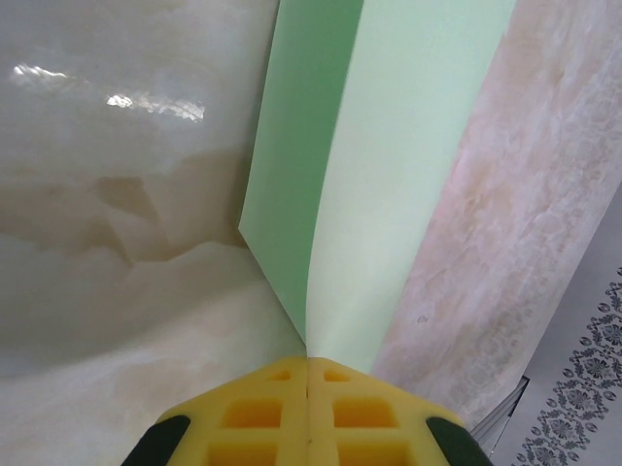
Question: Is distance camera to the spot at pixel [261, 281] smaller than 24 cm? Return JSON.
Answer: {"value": true}

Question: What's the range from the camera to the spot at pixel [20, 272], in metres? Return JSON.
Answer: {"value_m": 0.071}

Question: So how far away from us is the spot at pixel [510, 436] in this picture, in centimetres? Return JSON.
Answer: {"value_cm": 66.5}

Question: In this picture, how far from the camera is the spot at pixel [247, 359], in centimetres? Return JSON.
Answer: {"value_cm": 12.5}

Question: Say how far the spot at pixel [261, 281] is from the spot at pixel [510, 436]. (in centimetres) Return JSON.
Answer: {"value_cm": 74.6}

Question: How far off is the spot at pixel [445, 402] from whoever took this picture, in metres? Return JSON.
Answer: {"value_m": 0.322}

